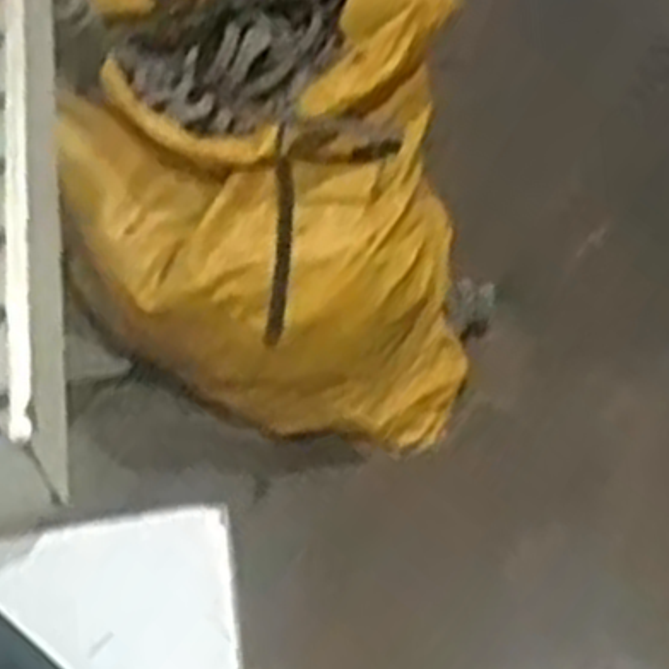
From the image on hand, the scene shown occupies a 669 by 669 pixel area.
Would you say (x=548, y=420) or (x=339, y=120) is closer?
(x=339, y=120)

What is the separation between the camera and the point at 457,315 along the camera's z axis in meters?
1.792

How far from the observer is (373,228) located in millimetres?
1558

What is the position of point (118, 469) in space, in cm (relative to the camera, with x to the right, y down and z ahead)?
(-28.7, 17.9, 179.1)

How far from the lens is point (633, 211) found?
6.730 ft

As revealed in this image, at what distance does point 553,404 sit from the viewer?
6.085ft

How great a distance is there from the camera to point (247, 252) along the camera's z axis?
157.9cm

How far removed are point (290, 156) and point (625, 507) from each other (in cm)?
64.1

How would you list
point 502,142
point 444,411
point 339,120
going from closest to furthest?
1. point 339,120
2. point 444,411
3. point 502,142

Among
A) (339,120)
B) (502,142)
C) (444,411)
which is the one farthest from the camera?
(502,142)

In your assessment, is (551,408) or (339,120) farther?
(551,408)

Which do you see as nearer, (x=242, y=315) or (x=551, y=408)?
(x=242, y=315)

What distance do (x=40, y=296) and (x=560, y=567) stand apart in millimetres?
1155

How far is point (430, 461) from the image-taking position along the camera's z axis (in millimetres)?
1762

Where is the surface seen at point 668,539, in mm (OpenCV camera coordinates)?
(430, 264, 1745)

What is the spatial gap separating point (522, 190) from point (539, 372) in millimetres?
403

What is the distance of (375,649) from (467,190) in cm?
91.6

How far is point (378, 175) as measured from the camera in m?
1.591

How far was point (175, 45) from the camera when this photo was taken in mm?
1739

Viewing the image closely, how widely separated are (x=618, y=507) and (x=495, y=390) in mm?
247

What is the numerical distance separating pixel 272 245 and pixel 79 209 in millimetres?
232

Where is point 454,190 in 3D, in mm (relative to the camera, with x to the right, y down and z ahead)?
(193, -230, 2235)

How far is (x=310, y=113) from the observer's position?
152.1cm
